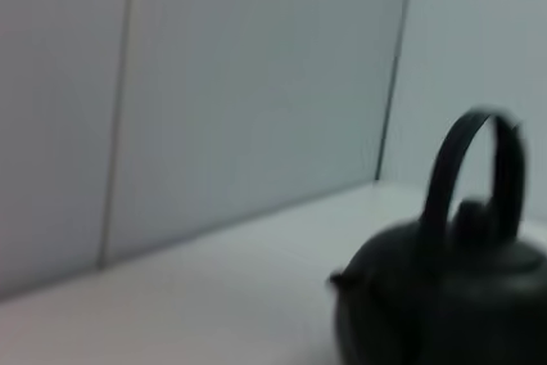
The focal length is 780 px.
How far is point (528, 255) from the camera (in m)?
0.398
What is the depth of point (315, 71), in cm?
72.0
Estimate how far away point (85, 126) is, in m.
0.494
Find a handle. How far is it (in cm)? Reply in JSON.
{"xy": [510, 162], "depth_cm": 42.8}
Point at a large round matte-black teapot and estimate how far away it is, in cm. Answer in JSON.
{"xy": [461, 329], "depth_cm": 35.8}
